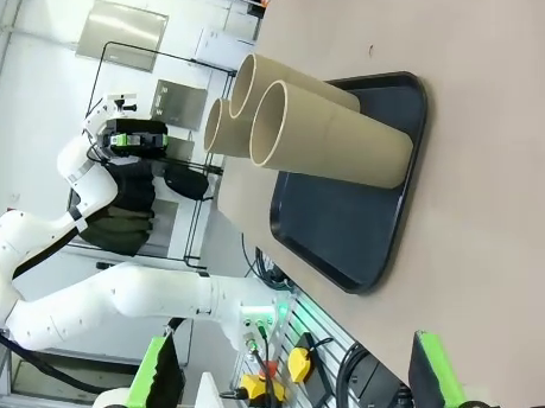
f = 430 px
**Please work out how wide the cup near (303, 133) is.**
approximately 71 mm

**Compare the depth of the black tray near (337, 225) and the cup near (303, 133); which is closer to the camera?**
the cup

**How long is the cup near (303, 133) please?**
approximately 169 mm

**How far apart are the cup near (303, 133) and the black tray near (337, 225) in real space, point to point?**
approximately 208 mm

